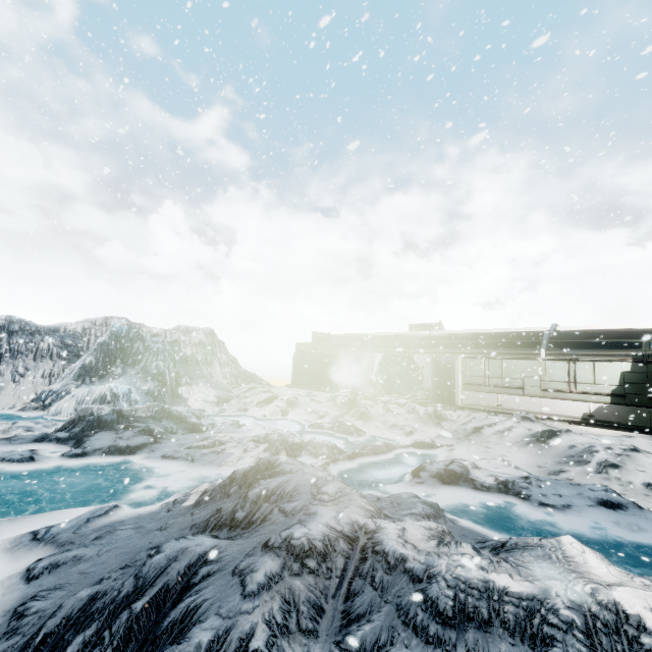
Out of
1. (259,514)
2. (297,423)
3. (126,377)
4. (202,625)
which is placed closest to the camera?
(202,625)

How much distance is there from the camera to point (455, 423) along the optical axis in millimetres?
15594

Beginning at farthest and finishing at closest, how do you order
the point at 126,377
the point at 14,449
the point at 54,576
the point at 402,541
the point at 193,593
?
the point at 126,377, the point at 14,449, the point at 54,576, the point at 402,541, the point at 193,593

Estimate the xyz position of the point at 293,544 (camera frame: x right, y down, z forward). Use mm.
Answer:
(-325, 2214, 3303)

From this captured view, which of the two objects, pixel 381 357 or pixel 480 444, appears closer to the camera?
pixel 480 444

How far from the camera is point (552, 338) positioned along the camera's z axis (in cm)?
1702

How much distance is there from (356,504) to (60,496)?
7770 mm

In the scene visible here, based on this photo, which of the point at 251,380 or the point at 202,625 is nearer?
the point at 202,625

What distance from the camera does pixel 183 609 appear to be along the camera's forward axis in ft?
9.29

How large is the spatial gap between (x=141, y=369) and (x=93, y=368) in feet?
8.56

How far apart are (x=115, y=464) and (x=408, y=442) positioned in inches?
414

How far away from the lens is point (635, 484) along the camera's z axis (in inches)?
338

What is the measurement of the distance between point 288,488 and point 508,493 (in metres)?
6.68

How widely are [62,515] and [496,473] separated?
35.5 feet

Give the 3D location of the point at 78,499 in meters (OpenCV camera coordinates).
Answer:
(-5.78, 4.07, 7.63)

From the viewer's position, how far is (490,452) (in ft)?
38.2

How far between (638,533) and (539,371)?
31.3 ft

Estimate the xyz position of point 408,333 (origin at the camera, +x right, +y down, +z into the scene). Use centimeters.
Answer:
(603, 56, 2397)

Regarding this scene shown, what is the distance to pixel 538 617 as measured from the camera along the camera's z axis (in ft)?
7.91

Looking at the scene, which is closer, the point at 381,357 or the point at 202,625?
the point at 202,625

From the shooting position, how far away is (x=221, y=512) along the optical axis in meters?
4.55

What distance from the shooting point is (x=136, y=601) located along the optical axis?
3061mm

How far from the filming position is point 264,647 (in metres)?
2.48
